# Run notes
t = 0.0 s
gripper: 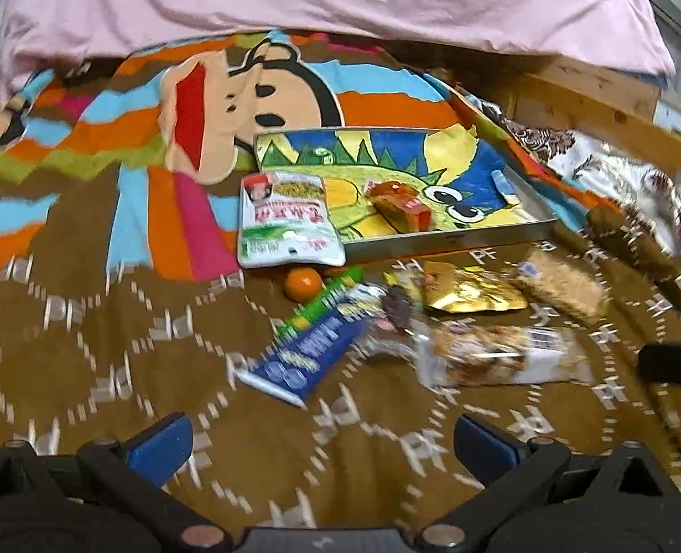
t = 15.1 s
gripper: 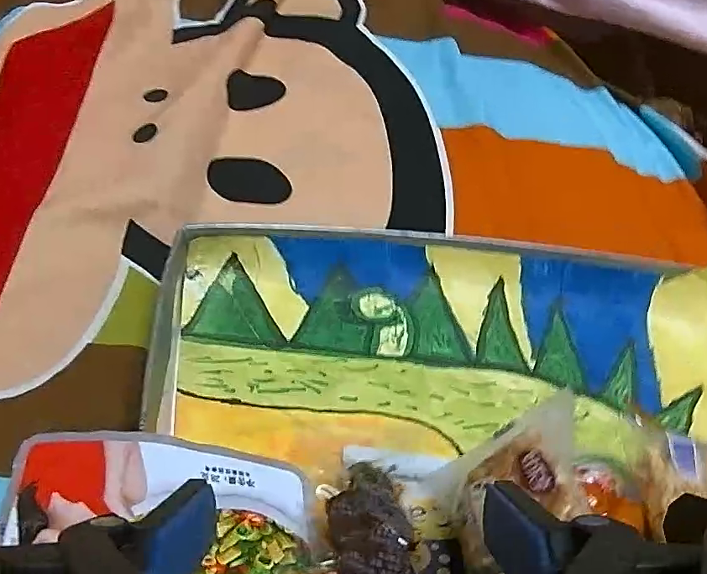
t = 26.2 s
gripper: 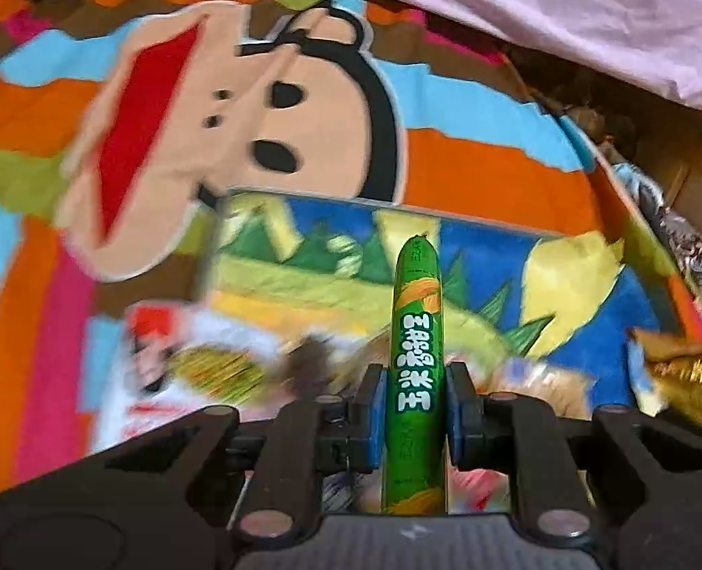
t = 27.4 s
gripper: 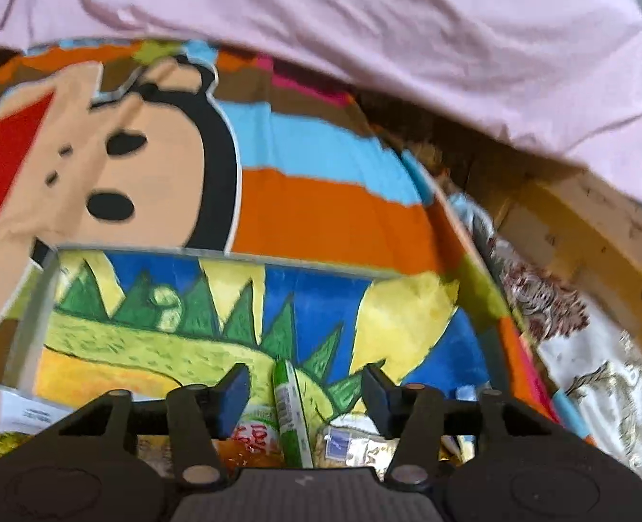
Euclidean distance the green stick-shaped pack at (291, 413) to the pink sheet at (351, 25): 17.8 in
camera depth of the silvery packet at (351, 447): 8.1 in
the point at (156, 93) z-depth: 12.4 in
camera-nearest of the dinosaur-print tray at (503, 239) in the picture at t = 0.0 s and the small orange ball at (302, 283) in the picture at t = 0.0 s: The small orange ball
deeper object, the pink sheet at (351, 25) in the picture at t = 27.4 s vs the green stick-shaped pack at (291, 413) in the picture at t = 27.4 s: The pink sheet
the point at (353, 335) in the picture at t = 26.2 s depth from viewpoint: 13.3 in
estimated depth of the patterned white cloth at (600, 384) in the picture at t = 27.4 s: 10.6 in
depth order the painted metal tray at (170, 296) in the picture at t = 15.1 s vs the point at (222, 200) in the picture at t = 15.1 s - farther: The point at (222, 200) in the picture at t = 15.1 s
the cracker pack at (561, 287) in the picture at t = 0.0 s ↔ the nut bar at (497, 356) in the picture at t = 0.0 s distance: 5.9 in
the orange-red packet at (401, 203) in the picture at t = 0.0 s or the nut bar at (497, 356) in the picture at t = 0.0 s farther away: The orange-red packet
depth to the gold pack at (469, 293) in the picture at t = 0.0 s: 14.0 in
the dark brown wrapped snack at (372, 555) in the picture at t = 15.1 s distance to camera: 6.7 in
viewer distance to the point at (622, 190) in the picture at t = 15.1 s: 15.6 in
